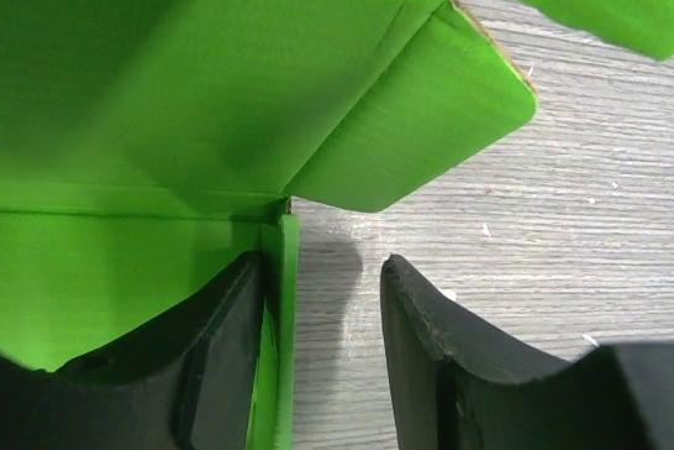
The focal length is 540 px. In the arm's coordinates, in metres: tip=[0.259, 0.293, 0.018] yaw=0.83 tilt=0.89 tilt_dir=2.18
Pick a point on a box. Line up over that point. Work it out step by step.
Box: pixel (111, 69)
Spot straight below the gripper: (309, 260)
Offset right in the image ≈ -0.046 m
Offset up in the image ≈ 0.037 m
Image right, in the arm's axes = (cos(yaw), sin(yaw)) = (cos(0.83), sin(0.83)) = (0.675, 0.738)
Image up, in the arm's axes = (-sin(yaw), cos(yaw)) = (-0.738, 0.675)
Move = offset right × image right + offset up × image up = -0.046 × (0.675, 0.738) + 0.037 × (-0.738, 0.675) = (-0.058, -0.009) m
Target = tip + move = (0.259, 0.293) + (-0.058, -0.009) = (0.201, 0.284) m
Distance to move = √((-0.058)² + (-0.009)²) = 0.059 m
Lined up before moving (within 0.02 m)? 0.059 ≥ 0.02, so no
